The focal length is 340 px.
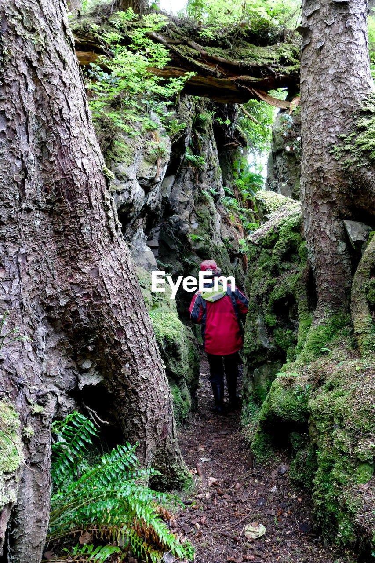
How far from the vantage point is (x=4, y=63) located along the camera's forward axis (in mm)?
2414

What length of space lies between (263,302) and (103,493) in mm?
3662

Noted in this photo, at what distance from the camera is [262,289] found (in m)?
5.71

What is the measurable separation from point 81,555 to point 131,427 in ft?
3.65

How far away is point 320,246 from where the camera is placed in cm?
432

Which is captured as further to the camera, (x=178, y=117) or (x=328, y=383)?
(x=178, y=117)

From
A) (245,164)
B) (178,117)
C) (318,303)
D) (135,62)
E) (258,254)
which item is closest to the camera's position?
(318,303)

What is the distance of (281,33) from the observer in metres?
8.12

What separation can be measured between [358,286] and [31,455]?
3493mm

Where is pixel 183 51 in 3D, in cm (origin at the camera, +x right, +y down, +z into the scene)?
(-7, -490, 731)

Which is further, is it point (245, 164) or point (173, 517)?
point (245, 164)

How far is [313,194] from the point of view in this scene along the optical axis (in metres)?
4.38

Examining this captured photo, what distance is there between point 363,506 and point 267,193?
649 centimetres

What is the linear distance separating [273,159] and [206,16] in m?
4.13

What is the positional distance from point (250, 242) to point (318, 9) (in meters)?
3.46

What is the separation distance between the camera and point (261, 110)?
12570mm

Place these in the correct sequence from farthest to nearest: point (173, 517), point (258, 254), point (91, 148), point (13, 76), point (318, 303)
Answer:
point (258, 254) > point (318, 303) > point (173, 517) > point (91, 148) > point (13, 76)

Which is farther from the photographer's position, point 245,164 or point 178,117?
point 245,164

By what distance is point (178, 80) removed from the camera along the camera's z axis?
6492 mm

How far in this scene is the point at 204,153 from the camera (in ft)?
35.7

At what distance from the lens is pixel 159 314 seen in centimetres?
636

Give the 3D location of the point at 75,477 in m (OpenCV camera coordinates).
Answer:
(-1.12, 1.97, 3.45)

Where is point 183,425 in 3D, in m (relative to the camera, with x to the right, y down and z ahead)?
(-0.07, 2.40, 5.74)
